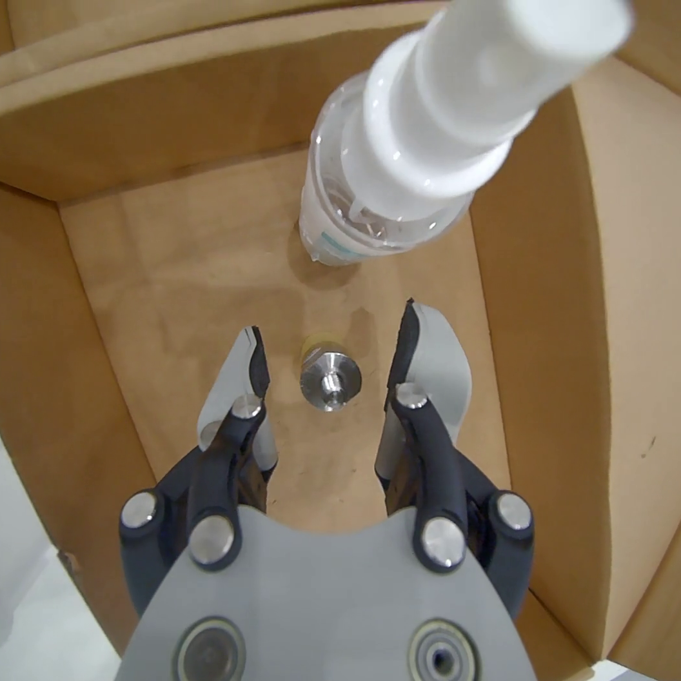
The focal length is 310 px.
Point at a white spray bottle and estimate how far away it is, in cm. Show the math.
Location: (405, 145)
Opposite edges: (384, 51), (503, 161)
Span in pixels = √((503 − 384)² + (161 − 51)²) = 162 px
Real span ≈ 2.6 cm
Depth = focal length × real span ÷ span in pixels = 310 × 2.6 ÷ 162 = 5.0 cm
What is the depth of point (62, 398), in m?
0.12
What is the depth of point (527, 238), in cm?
13.8
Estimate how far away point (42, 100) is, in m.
0.08
